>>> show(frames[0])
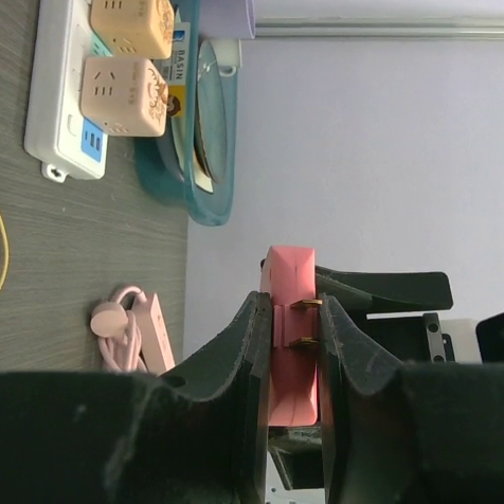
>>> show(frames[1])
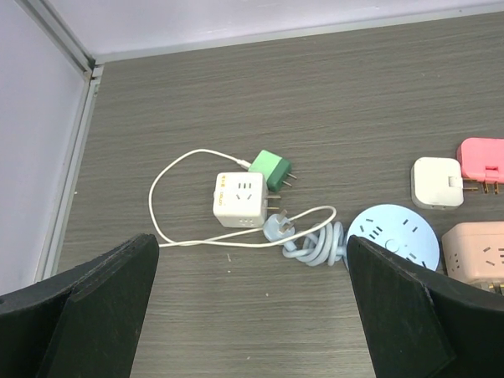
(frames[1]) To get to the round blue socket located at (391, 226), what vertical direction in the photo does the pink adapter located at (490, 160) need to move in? down
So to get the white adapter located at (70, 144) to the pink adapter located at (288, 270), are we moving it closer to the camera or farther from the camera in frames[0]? closer
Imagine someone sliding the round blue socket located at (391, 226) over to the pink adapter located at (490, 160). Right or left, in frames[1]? right
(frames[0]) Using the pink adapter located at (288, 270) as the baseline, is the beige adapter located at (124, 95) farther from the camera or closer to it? farther
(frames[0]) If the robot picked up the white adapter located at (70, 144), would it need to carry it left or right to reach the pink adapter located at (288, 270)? right
